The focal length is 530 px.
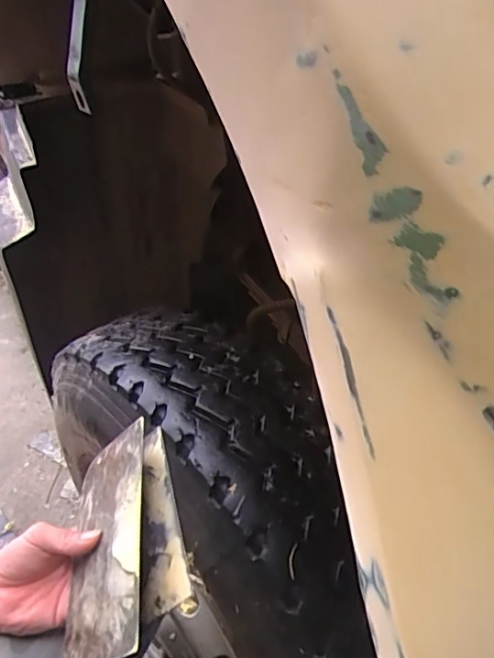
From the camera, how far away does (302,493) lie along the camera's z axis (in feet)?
2.274

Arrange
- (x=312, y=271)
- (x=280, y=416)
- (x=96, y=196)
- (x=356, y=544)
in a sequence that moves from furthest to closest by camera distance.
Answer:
(x=96, y=196)
(x=280, y=416)
(x=356, y=544)
(x=312, y=271)

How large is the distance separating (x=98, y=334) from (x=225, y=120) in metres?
0.741

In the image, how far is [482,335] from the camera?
0.241m

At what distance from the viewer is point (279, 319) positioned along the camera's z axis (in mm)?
1618

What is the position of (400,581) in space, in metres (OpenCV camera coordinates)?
(0.081, 0.133, 0.285)

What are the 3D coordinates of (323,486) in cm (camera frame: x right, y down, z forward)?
(10.1, 20.5, 70.1)

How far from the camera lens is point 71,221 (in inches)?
47.49

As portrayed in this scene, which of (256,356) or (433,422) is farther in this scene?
(256,356)

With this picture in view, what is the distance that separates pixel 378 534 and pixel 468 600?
0.072 m

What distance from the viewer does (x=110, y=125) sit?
108.4 centimetres

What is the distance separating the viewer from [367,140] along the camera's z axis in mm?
210

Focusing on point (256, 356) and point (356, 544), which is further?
point (256, 356)

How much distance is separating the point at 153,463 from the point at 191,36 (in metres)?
0.374

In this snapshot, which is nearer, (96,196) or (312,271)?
(312,271)

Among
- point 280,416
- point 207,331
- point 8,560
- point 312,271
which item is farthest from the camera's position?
point 207,331

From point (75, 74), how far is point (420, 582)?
489 millimetres

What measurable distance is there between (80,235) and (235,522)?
0.806m

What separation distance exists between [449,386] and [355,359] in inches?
1.97

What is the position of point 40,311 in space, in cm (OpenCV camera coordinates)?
(-48.6, -4.2, 126.3)

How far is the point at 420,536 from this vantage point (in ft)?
0.924

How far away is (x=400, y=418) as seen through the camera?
26.3cm

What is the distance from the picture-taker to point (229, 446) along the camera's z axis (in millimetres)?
715
